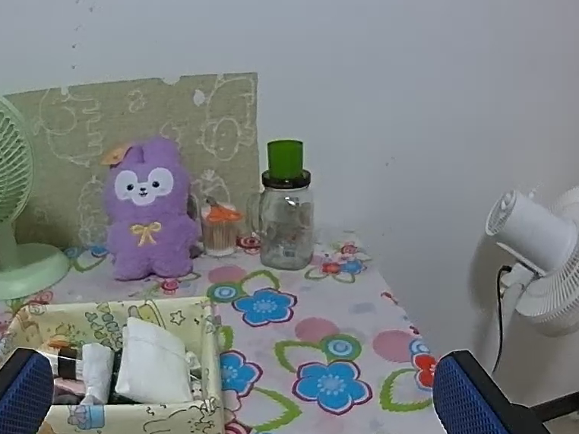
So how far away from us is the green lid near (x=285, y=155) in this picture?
Around 0.647 m.

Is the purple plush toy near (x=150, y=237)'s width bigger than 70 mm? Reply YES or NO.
YES.

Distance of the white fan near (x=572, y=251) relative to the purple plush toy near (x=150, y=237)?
Around 0.694 m.

